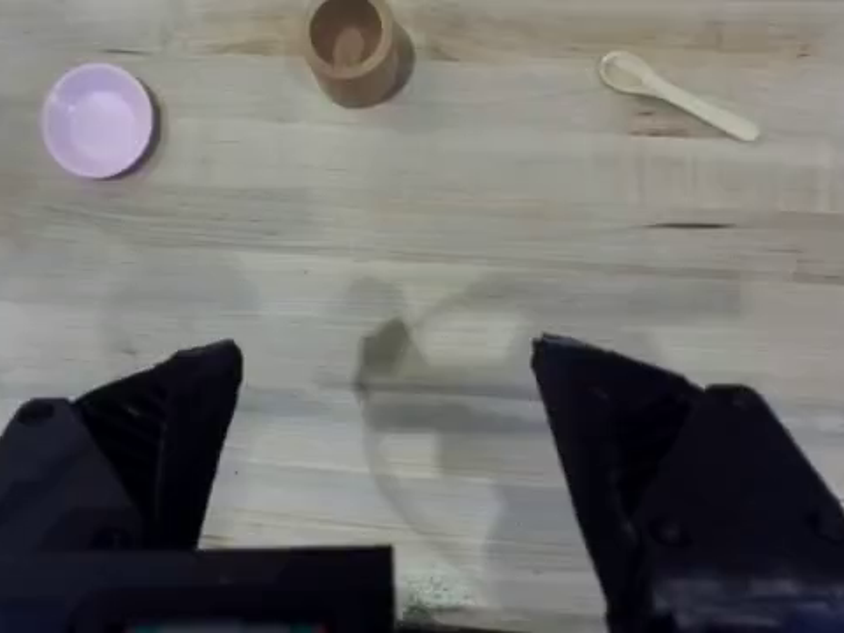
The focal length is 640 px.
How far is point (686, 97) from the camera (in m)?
0.418
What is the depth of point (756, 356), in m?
0.418
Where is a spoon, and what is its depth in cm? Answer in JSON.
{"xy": [677, 94], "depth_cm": 41.8}
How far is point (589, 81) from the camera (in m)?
0.428
